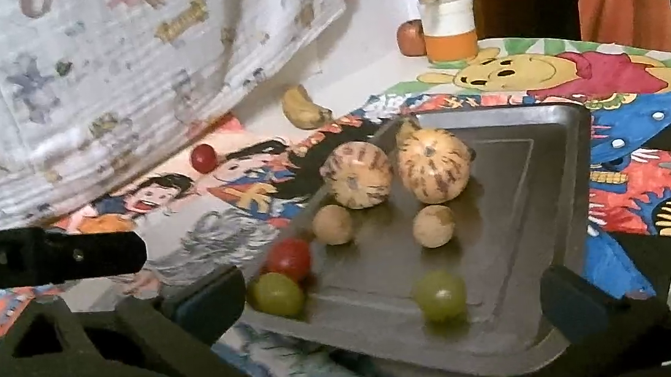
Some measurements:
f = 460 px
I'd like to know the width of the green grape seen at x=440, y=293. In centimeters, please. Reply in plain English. For the green grape seen at x=440, y=293, the width is 2.8 cm.
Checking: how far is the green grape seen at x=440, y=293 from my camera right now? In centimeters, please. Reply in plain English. The distance from the camera to the green grape seen at x=440, y=293 is 22.7 cm.
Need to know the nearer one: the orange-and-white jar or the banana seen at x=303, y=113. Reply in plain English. Weighing the orange-and-white jar against the banana seen at x=303, y=113 for camera distance, the nearer is the banana.
